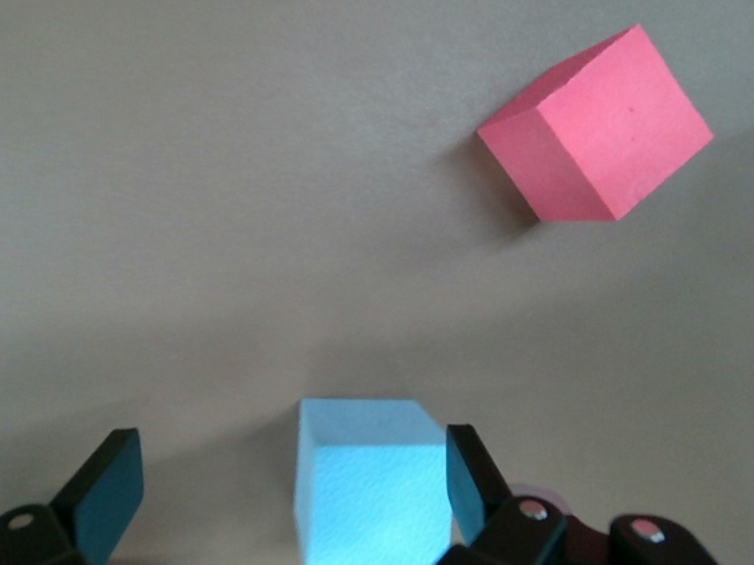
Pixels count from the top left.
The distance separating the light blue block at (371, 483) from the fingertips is 6 cm.
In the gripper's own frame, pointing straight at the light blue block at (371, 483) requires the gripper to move down.
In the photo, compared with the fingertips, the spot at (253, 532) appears lower.
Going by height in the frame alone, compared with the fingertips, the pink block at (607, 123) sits higher.
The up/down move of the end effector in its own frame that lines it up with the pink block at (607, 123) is 10 cm up.
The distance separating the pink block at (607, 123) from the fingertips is 18 cm.
